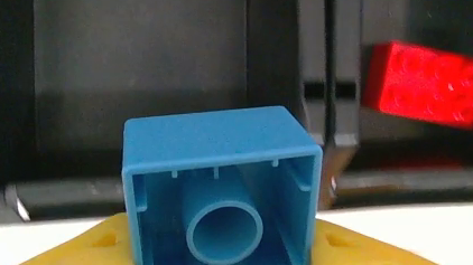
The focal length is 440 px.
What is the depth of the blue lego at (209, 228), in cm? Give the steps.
True span ≈ 3.0 cm
Opposite edges: (130, 228), (313, 228)
Apparent span = 313 - 130 = 183 px
Distance from the camera = focal length * true span / apparent span = 440 * 3.0 / 183 = 7.2 cm
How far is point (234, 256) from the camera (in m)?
0.07
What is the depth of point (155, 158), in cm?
6.7
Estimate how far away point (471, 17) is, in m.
0.22
